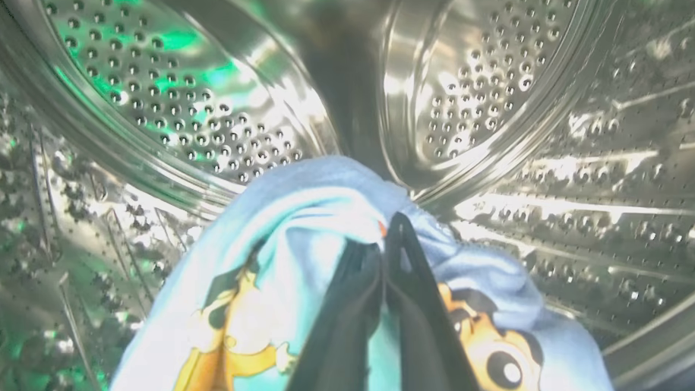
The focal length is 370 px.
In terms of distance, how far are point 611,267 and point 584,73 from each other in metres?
0.180

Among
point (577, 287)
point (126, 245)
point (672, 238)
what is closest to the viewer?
point (672, 238)

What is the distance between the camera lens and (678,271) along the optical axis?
0.215 metres

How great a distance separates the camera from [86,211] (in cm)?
32.4

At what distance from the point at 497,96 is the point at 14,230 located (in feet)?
1.312

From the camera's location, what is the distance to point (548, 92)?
0.341 metres

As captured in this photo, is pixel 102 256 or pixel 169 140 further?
pixel 169 140

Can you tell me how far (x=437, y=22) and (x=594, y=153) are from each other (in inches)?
6.89

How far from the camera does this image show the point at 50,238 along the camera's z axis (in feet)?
0.960

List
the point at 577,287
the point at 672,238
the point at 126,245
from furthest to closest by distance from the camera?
1. the point at 126,245
2. the point at 577,287
3. the point at 672,238

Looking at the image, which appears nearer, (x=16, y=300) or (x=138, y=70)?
(x=16, y=300)

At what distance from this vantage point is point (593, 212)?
11.05 inches

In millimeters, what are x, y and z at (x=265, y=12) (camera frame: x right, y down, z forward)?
(-64, -142, 284)

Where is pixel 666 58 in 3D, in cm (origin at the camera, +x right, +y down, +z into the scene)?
(23.5, -9.9, 23.8)

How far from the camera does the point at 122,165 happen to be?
1.237 ft

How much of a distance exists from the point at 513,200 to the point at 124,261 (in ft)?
1.128

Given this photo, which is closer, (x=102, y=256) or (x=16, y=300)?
(x=16, y=300)

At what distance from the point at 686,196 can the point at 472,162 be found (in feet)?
0.641

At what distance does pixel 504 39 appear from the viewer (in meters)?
0.317

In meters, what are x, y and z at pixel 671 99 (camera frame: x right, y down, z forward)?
(0.232, -0.067, 0.234)

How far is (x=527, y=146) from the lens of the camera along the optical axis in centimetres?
36.1

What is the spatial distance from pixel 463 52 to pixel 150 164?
32.3 cm

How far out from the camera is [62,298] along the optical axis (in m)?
0.278
